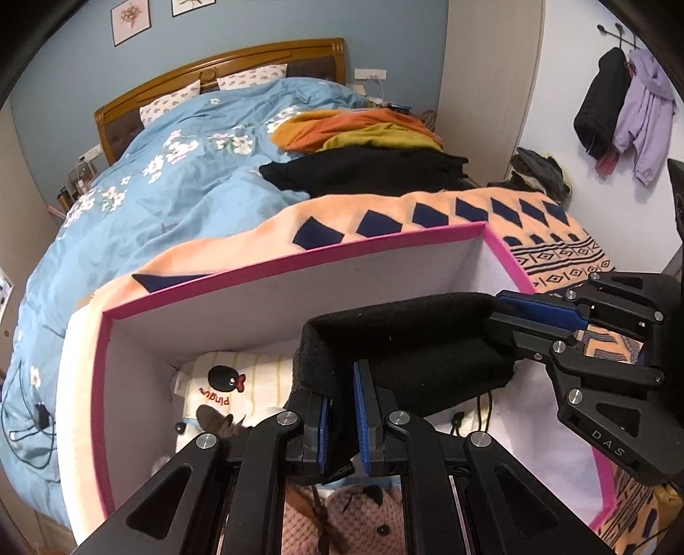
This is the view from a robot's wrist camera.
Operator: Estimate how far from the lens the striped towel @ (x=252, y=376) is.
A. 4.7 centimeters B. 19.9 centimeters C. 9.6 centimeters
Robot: B.
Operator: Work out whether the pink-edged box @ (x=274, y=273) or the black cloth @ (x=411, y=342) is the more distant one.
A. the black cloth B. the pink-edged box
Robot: B.
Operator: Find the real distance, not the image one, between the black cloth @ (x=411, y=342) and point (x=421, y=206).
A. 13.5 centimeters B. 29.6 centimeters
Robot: B.
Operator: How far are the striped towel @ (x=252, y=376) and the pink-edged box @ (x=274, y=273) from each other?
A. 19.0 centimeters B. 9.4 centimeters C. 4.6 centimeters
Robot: B.
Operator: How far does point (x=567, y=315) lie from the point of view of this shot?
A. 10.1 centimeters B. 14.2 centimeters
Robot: A.
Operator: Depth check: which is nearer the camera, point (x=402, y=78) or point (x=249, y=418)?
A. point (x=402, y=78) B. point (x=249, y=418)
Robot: B.
